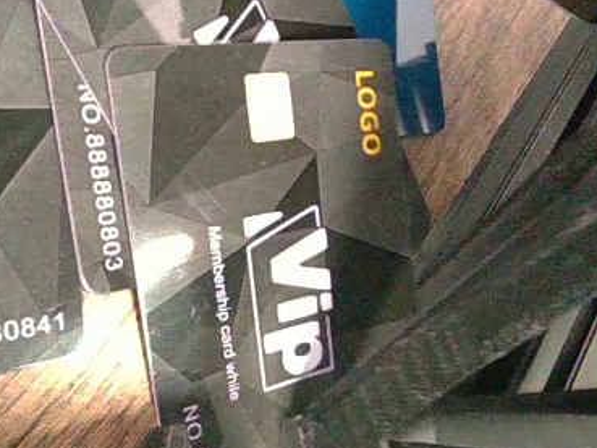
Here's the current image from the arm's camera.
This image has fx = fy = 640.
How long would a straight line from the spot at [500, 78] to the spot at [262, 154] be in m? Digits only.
0.078
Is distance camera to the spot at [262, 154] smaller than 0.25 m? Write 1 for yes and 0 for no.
1
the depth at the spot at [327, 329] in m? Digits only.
0.115
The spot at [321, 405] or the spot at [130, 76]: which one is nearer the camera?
spot at [130, 76]
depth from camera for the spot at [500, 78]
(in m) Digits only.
0.159
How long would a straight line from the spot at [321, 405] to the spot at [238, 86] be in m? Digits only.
0.057
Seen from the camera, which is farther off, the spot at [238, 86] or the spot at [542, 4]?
spot at [542, 4]
